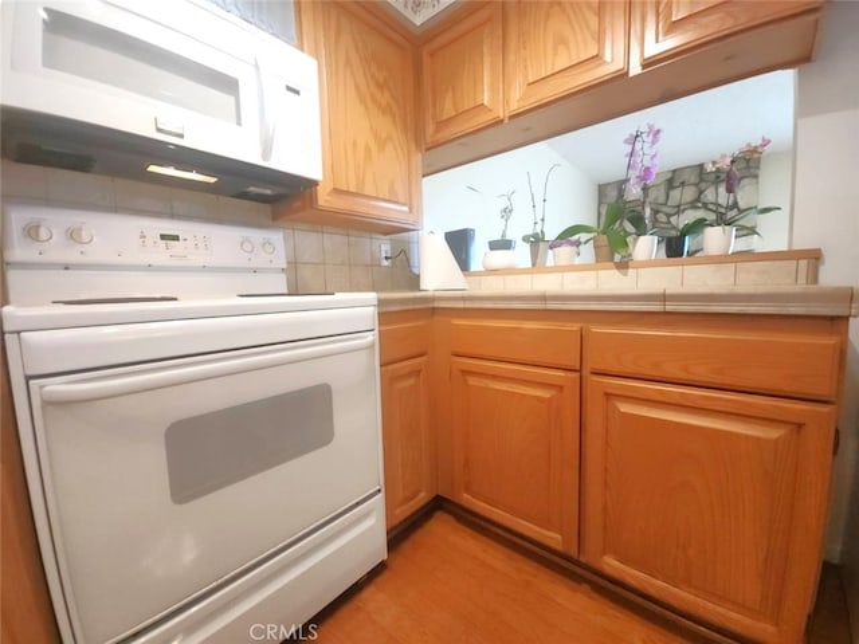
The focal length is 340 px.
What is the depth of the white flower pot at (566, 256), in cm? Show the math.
Endpoints: (551, 253), (578, 253)
True size ≈ 11.8 cm
Size in pixels = 578 - 551 = 27 px
Depth = focal length · true size / size in pixels = 340 · 11.8 / 27 = 148.6 cm
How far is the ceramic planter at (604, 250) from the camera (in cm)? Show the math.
Endpoints: (603, 235), (603, 262)
True size ≈ 11.2 cm
Size in pixels = 262 - 235 = 27 px
Depth = focal length · true size / size in pixels = 340 · 11.2 / 27 = 141.0 cm
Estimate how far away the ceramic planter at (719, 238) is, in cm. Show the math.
Endpoints: (702, 240), (735, 240)
True size ≈ 11.3 cm
Size in pixels = 735 - 702 = 33 px
Depth = focal length · true size / size in pixels = 340 · 11.3 / 33 = 116.4 cm
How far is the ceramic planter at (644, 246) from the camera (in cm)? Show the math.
Endpoints: (645, 234), (645, 260)
True size ≈ 9.6 cm
Size in pixels = 260 - 234 = 26 px
Depth = focal length · true size / size in pixels = 340 · 9.6 / 26 = 125.5 cm
